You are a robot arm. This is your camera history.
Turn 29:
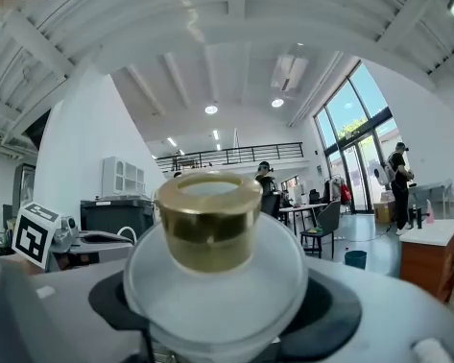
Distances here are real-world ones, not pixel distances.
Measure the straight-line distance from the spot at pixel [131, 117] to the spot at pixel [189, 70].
approx 356 cm

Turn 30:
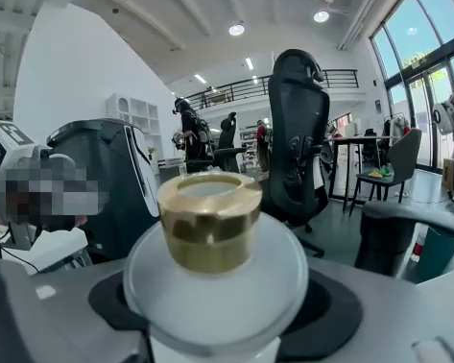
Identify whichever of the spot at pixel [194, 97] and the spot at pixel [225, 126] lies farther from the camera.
Looks like the spot at pixel [194, 97].

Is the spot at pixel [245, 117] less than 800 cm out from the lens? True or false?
true

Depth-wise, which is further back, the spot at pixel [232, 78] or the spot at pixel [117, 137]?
The spot at pixel [232, 78] is the farther one.

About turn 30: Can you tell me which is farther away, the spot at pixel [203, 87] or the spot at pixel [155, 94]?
The spot at pixel [203, 87] is the more distant one.

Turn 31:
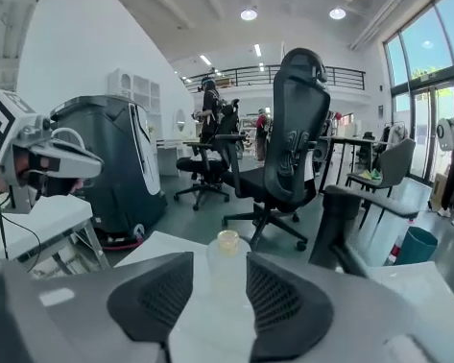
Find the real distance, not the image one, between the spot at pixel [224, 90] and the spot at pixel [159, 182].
About 493 cm.

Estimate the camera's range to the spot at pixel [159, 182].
That's 127 cm.

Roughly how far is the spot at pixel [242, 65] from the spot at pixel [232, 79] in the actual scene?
Close to 66 cm.

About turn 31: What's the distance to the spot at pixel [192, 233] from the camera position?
It's roughly 107 cm from the lens.

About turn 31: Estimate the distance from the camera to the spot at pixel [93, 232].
Maybe 42 cm.

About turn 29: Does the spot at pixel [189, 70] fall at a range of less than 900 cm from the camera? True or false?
true

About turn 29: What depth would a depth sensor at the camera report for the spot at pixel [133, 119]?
Approximately 581 cm.

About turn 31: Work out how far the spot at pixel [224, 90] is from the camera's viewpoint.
Roughly 482 cm.

